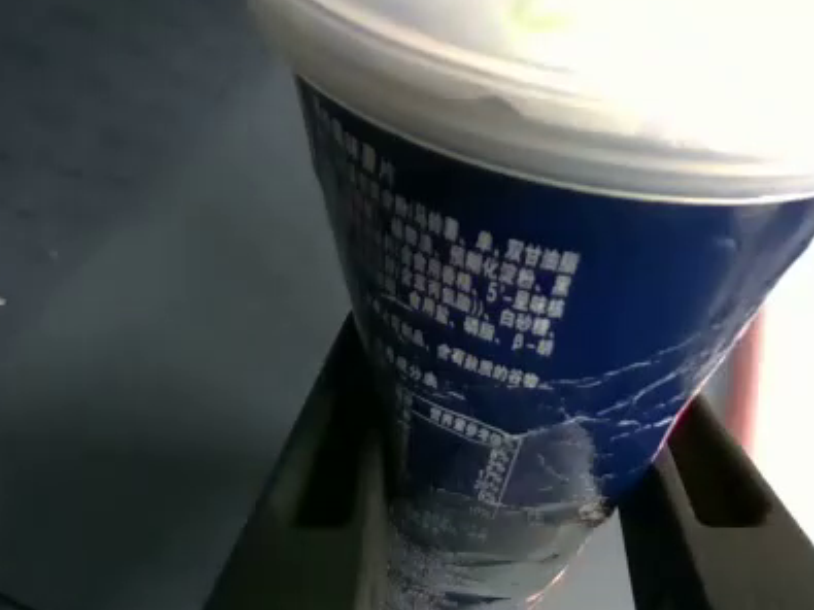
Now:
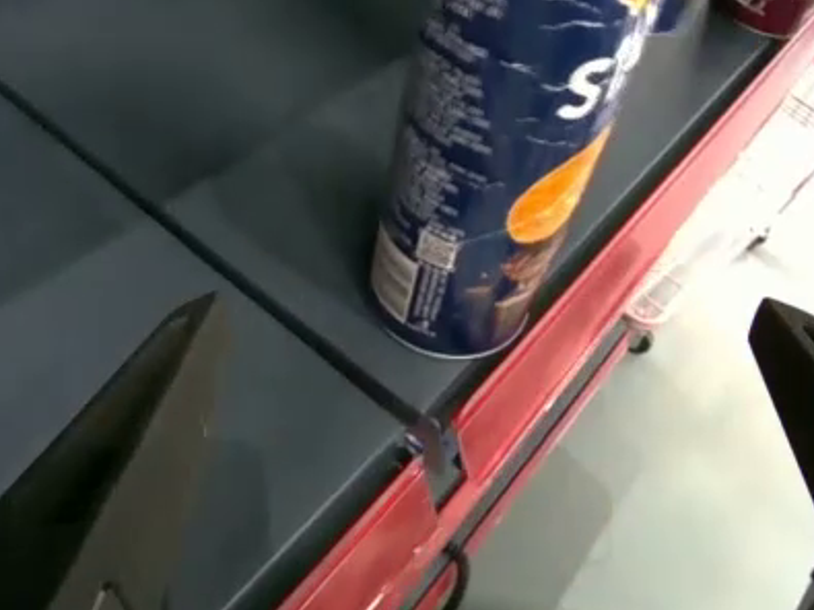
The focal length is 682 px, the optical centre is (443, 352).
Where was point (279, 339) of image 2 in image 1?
out of view
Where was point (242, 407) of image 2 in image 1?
out of view
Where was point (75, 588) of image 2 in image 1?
on the gripper
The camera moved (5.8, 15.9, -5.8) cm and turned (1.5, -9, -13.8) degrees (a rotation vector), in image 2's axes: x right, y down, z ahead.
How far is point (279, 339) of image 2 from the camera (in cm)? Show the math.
Match in image 1: out of view, so can't triangulate
Depth ≈ 24.9 cm
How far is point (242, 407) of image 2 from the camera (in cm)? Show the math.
Match in image 1: out of view, so can't triangulate
Depth ≈ 23.1 cm
